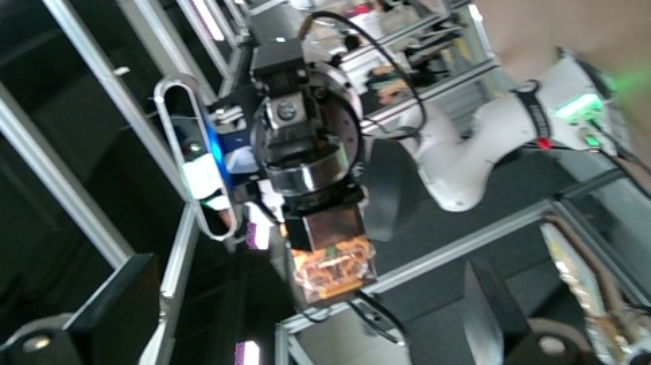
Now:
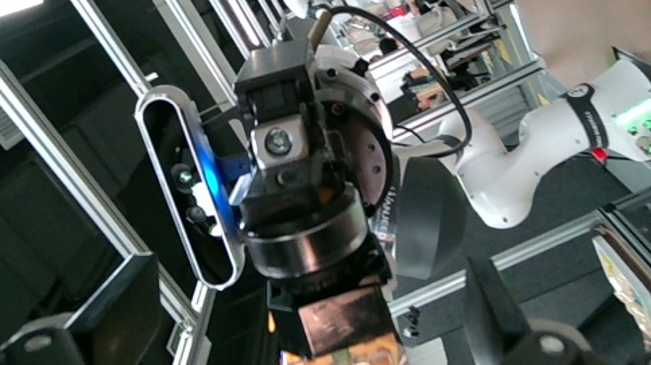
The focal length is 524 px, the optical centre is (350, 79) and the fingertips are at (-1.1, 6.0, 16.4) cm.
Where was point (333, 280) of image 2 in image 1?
[326, 198]
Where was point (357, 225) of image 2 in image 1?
[341, 165]
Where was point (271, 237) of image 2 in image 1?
[285, 168]
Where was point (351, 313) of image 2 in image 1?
[337, 220]
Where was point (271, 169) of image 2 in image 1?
[282, 128]
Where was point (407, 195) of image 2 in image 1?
[372, 171]
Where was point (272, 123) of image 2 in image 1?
[281, 97]
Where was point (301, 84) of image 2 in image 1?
[300, 71]
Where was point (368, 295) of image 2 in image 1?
[349, 210]
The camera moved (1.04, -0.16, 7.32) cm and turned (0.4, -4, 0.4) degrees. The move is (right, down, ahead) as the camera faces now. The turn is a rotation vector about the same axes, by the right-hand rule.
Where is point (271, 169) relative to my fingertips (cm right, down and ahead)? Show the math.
In image 1: (282, 128)
Lens distortion: small
Without the rotation = (282, 128) rotated by (-0.4, 4, -0.4) degrees = (319, 132)
Shift in x = 319 - 271 = 48 px
Pixels from centre = 319 - 350 = -31 px
Depth = (focal length * move right - pixels from centre * move ahead) / shift = (524 * 1.04 - (-31) * 7.32) / 48 = (544.96 - (-226.92)) / 48 = 771.88 / 48 = 16.1 cm
Right of the camera = (x - centre x) * depth / focal length = (271 - 350) * 16.1 / 524 = -2.4 cm
Down from the camera = (y - centre y) * depth / focal length = (169 - 79) * 16.1 / 524 = 2.8 cm
Offset = (right, down, depth) - fingertips = (-2.4, 2.8, 16.1) - (-1.1, 6.0, 16.4) = (-1.3, -3.2, -0.3) cm
Between the fingers? no
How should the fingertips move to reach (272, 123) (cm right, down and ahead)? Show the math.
In image 1: (281, 97)
Lens distortion: small
Without the rotation = (281, 97) rotated by (-0.4, 4, -0.4) degrees = (318, 101)
Shift in x = 318 - 272 = 46 px
Pixels from centre = 318 - 350 = -32 px
Depth = (focal length * move right - pixels from centre * move ahead) / shift = (524 * 1.04 - (-32) * 7.32) / 46 = (544.96 - (-234.24)) / 46 = 779.2 / 46 = 16.9 cm
Right of the camera = (x - centre x) * depth / focal length = (272 - 350) * 16.9 / 524 = -2.5 cm
Down from the camera = (y - centre y) * depth / focal length = (123 - 79) * 16.9 / 524 = 1.4 cm
Offset = (right, down, depth) - fingertips = (-2.5, 1.4, 16.9) - (-1.1, 6.0, 16.4) = (-1.4, -4.6, 0.5) cm
Between the fingers? no
